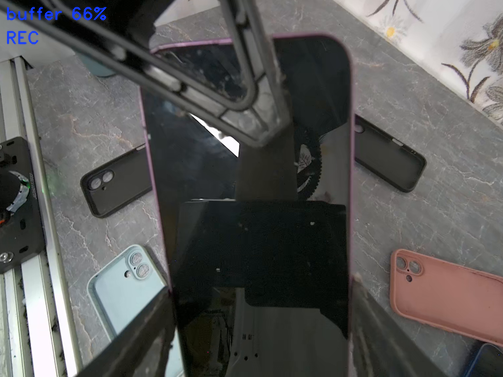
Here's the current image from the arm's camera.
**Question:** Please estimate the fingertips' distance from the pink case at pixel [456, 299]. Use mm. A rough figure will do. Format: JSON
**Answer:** {"result_mm": 325}

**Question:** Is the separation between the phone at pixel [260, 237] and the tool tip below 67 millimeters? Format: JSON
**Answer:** {"result": true}

